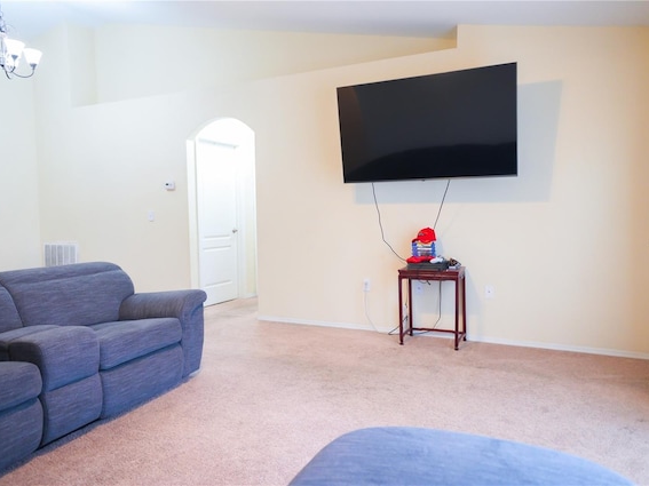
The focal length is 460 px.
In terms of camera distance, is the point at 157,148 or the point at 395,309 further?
the point at 157,148

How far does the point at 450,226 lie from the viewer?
4037 millimetres

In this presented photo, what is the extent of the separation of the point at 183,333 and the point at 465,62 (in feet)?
10.2

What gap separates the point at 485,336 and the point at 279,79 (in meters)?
3.16

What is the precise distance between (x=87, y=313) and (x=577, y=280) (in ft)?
11.8

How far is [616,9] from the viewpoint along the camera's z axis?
308 centimetres

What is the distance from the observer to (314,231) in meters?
4.61

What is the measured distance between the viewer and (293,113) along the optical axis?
462 cm

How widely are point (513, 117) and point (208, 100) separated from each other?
320cm

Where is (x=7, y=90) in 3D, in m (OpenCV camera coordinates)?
(-4.05, -1.94, 5.88)

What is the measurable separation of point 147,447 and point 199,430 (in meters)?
0.27

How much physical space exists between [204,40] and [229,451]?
4795 millimetres

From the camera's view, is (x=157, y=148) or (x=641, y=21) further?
(x=157, y=148)

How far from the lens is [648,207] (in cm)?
340

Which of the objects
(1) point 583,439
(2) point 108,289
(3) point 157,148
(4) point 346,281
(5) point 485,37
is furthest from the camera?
(3) point 157,148

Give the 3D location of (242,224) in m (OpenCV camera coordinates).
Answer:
(-1.12, -0.25, 6.28)

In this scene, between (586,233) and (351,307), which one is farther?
(351,307)

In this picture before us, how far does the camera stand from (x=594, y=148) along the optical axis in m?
3.53

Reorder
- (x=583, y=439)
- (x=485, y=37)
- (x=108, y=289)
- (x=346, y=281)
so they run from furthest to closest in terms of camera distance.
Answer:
(x=346, y=281) → (x=485, y=37) → (x=108, y=289) → (x=583, y=439)

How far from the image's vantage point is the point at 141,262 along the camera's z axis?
5.58m

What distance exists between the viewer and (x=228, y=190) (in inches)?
237

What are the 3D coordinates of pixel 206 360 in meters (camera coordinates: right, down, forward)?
(-0.90, 0.90, 3.53)

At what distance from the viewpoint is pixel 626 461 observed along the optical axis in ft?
6.62
